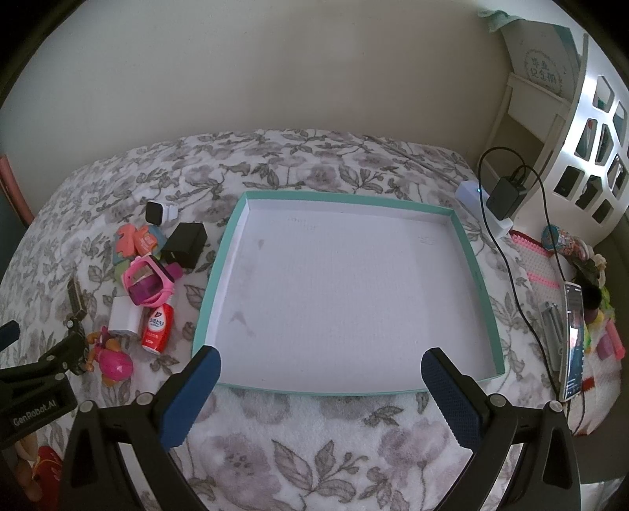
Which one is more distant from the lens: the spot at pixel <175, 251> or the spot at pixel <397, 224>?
spot at pixel <397, 224>
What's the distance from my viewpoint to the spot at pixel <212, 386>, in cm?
9.1
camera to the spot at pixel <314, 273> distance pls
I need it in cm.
26.2
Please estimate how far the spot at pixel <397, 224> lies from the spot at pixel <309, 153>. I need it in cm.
22.3
